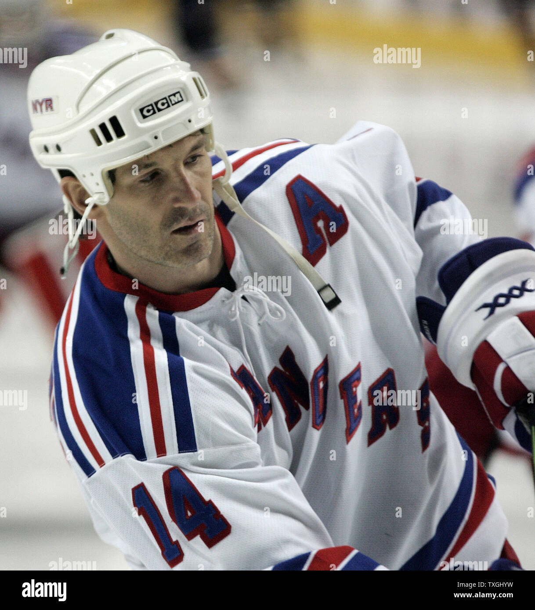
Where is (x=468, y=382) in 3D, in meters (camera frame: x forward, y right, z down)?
(2.04, 0.27, 0.10)

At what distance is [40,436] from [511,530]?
4.35 ft

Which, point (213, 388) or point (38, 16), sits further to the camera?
point (38, 16)

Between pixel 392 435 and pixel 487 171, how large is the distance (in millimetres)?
2846

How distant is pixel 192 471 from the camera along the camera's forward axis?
1.74m

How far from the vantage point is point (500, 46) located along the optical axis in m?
5.06

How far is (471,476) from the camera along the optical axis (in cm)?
239

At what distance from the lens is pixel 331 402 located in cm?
204

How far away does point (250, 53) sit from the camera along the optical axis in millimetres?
4754

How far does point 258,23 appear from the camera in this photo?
4.72 meters

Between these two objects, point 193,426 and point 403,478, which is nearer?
point 193,426

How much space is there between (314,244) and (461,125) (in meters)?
3.13

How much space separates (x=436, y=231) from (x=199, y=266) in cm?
49

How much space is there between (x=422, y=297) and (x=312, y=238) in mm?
208

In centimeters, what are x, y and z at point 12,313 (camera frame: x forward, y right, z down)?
(453, -75, 3)

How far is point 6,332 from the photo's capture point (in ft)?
14.9

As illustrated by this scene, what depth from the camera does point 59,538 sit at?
11.7ft

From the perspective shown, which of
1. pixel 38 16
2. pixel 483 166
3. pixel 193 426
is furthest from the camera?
pixel 483 166

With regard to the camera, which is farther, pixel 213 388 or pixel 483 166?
pixel 483 166

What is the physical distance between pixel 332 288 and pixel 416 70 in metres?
3.16

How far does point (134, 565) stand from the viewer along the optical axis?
215 centimetres

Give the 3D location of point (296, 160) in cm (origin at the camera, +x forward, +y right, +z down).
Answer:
(213, 4, -20)

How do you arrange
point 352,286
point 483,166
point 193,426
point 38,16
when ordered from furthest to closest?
point 483,166 > point 38,16 > point 352,286 > point 193,426
